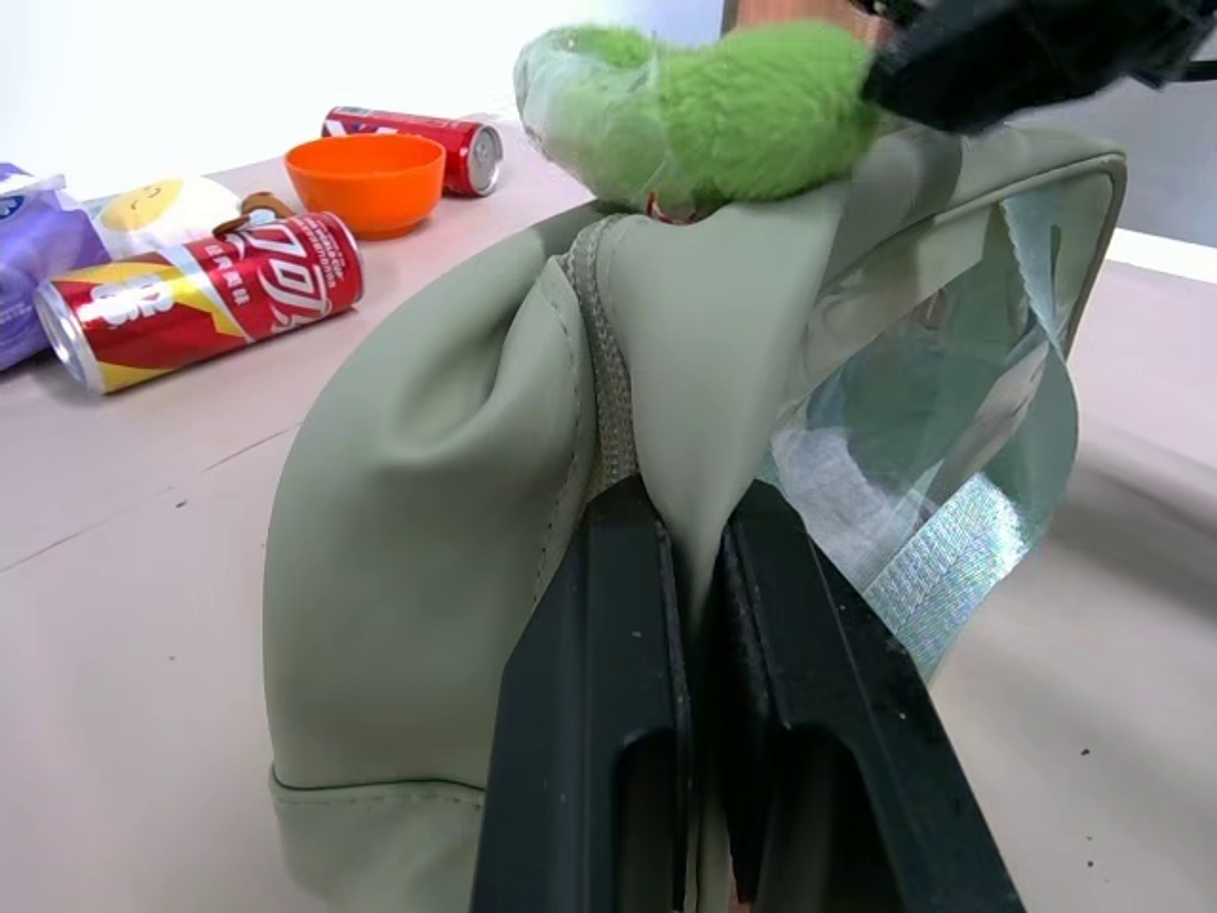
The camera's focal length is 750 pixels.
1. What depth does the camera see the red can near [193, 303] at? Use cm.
34.3 centimeters
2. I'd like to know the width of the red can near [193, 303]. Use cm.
5.5 centimeters
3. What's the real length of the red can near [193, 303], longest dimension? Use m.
0.146 meters
